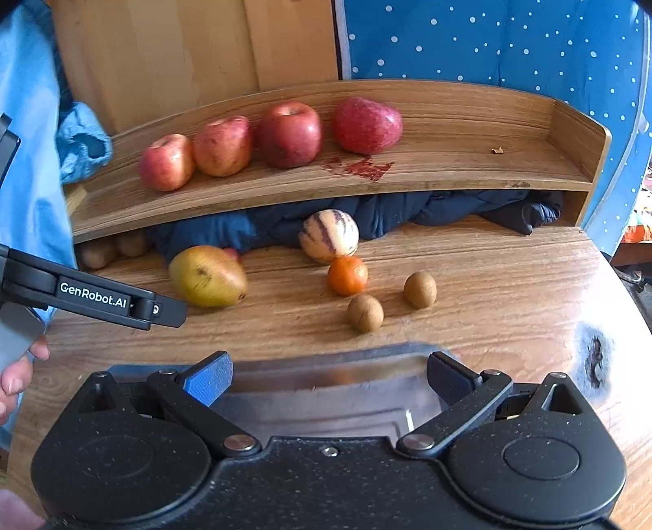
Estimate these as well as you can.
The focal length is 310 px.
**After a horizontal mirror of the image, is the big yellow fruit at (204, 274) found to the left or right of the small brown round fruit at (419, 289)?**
right

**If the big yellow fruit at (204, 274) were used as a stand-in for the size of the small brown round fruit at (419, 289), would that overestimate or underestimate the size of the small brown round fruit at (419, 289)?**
overestimate

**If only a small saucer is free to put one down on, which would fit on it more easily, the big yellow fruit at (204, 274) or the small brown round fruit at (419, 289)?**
the small brown round fruit

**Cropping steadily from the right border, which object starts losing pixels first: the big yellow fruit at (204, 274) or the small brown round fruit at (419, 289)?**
the small brown round fruit

